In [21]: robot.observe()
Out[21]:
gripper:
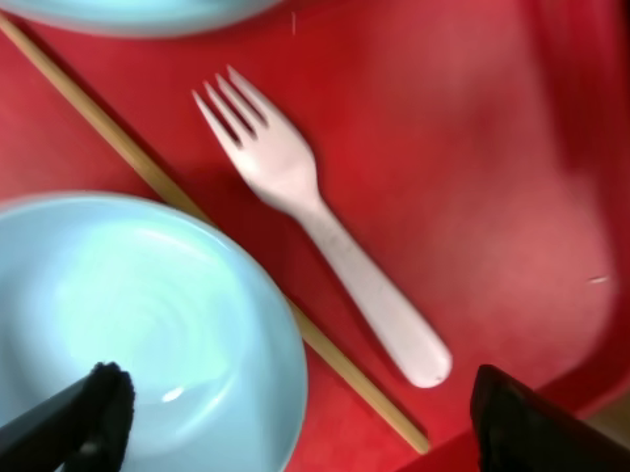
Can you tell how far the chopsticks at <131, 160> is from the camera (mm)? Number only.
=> 150
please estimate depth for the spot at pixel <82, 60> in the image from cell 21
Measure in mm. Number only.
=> 143
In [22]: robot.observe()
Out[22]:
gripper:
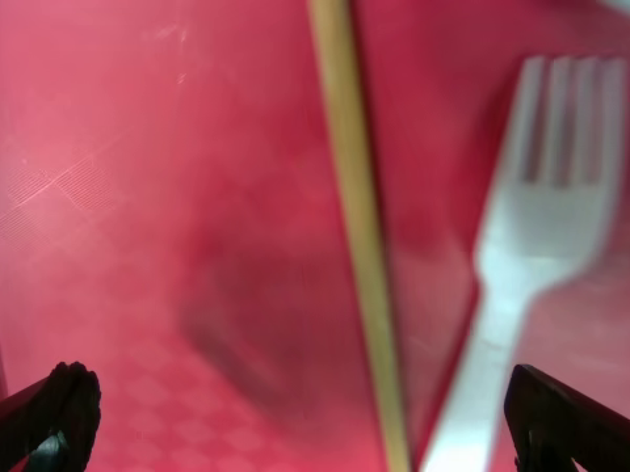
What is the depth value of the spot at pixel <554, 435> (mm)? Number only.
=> 79
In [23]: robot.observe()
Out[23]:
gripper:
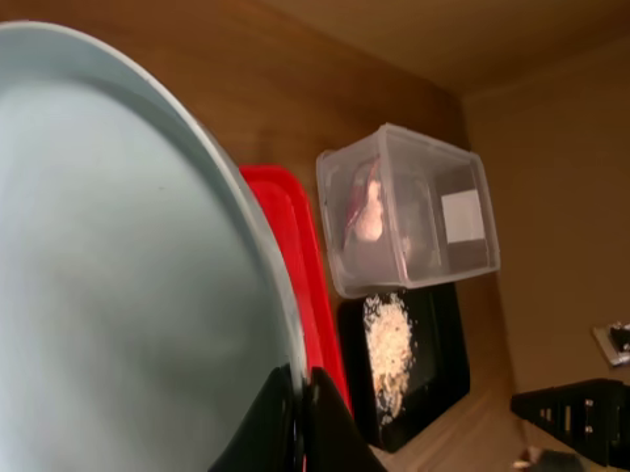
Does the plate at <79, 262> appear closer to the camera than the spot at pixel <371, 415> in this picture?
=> yes
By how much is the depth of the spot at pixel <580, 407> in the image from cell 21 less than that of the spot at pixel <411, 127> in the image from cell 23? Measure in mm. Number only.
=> 542
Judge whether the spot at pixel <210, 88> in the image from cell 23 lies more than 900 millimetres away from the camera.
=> no
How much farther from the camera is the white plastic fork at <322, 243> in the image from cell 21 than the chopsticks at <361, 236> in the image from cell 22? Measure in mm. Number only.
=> 64
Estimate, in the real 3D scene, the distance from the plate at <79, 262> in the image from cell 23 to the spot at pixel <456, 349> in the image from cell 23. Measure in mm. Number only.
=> 629
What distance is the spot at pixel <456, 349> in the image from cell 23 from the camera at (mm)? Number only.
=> 678
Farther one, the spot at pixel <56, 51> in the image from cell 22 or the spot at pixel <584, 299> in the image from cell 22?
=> spot at pixel <584, 299> in the image from cell 22
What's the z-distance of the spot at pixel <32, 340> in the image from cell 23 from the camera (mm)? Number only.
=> 165
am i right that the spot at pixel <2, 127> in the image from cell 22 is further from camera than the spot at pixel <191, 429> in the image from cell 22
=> no
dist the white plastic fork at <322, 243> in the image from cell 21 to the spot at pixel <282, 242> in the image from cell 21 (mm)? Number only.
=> 16
